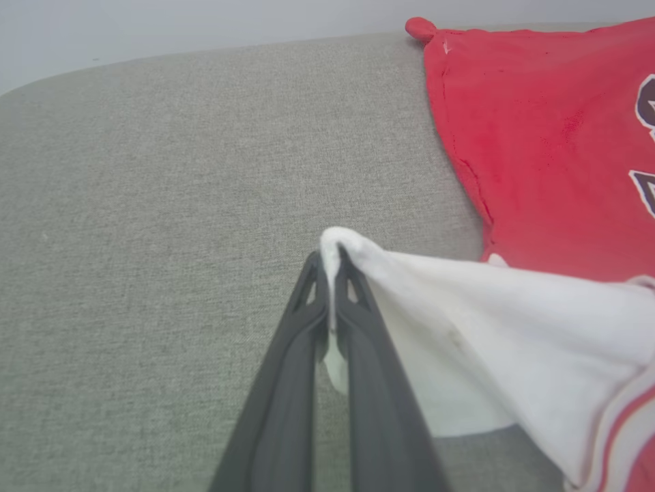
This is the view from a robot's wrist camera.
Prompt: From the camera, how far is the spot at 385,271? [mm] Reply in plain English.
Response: The depth of the spot at 385,271 is 97 millimetres.

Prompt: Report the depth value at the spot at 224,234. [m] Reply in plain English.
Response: The spot at 224,234 is at a depth of 0.180 metres.

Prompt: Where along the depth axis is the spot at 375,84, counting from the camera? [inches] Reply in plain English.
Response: The estimated depth of the spot at 375,84 from the camera is 10.0 inches.

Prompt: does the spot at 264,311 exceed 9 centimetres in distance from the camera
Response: yes

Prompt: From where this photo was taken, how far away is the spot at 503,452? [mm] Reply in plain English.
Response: The range from the camera to the spot at 503,452 is 118 millimetres.

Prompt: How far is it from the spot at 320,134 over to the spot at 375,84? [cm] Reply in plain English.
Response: Between the spot at 320,134 and the spot at 375,84, the distance is 7.4 centimetres.

